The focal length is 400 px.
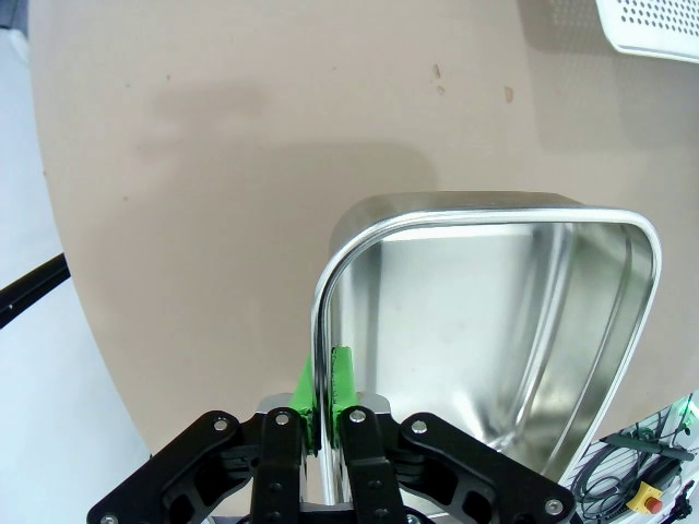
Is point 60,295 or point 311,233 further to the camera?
point 60,295

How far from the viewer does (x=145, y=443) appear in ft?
1.16

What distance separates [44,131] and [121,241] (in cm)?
11.8

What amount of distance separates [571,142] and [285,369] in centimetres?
30.2

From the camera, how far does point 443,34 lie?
0.24 metres

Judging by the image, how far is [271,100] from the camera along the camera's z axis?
0.25m

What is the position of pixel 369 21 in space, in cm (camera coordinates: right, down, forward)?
(2.0, -17.1, 23.5)

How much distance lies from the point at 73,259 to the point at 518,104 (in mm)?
376

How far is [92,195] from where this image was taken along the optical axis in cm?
26.5

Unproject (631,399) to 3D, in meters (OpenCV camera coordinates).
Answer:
(0.357, 0.158, 0.376)

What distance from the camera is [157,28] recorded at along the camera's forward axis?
0.742ft

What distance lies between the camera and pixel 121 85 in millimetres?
238

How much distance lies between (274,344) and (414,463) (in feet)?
0.75

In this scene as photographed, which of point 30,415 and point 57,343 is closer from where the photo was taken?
point 30,415

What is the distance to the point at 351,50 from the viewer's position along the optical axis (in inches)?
9.52

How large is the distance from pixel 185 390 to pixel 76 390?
0.59m

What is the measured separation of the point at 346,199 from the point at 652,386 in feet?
1.47

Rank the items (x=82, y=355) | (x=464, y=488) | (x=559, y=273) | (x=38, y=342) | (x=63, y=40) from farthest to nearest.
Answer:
1. (x=82, y=355)
2. (x=38, y=342)
3. (x=63, y=40)
4. (x=559, y=273)
5. (x=464, y=488)

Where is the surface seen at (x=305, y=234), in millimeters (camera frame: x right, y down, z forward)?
(-26, -26, 286)

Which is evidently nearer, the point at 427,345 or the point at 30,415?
the point at 427,345

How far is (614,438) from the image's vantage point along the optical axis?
579mm

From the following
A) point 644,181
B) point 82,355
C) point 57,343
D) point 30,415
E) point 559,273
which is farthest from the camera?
point 82,355

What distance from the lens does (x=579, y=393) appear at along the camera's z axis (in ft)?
0.57
